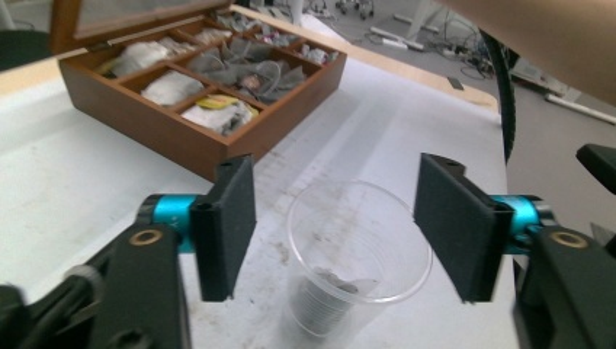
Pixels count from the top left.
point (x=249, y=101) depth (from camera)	11.5 in
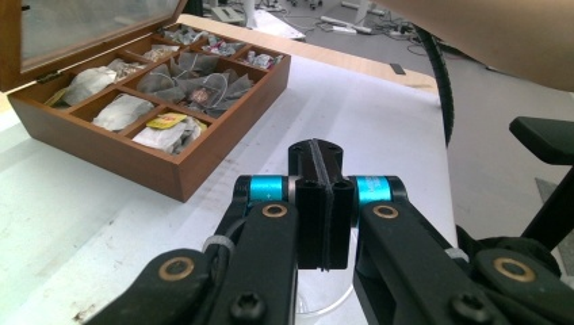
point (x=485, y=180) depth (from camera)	54.9 in
